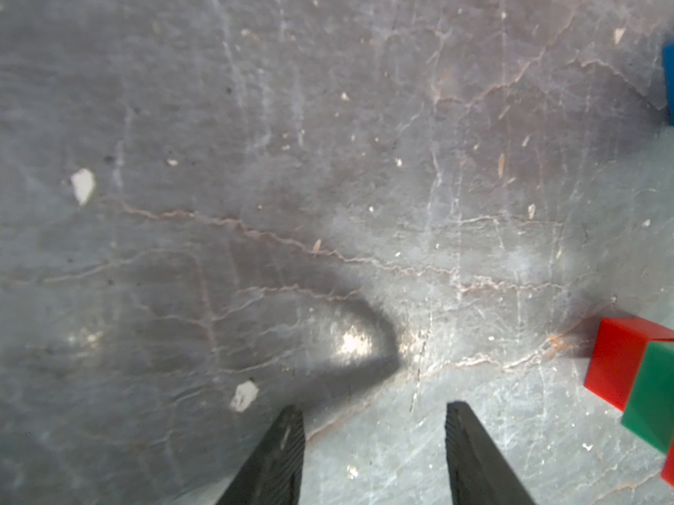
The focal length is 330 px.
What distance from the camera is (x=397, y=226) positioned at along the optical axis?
0.097 meters

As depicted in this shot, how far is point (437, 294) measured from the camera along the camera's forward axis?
10.6cm

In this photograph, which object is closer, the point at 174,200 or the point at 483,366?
the point at 174,200

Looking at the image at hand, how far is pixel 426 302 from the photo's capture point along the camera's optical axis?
106 millimetres

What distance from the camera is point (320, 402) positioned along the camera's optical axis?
10.2cm

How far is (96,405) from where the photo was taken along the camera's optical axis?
8.4cm

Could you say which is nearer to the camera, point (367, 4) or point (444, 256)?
point (367, 4)

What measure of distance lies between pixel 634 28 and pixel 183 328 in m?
0.175

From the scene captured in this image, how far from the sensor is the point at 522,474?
141mm

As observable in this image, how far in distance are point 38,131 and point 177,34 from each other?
3.2cm

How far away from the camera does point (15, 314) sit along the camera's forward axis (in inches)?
2.96

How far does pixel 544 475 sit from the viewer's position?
14.7 centimetres

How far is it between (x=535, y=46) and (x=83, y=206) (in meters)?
0.129

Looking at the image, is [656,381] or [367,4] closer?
[367,4]

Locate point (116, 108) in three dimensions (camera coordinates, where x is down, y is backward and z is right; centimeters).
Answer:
(-2.8, -7.2, -4.4)

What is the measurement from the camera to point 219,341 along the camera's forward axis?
0.089 metres

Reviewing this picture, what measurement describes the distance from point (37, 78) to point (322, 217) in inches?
2.40

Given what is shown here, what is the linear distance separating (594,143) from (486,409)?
0.338 ft

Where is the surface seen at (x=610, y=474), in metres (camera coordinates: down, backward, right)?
(0.110, -0.166, 0.145)

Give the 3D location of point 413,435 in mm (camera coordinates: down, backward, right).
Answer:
(59, -116, 27)
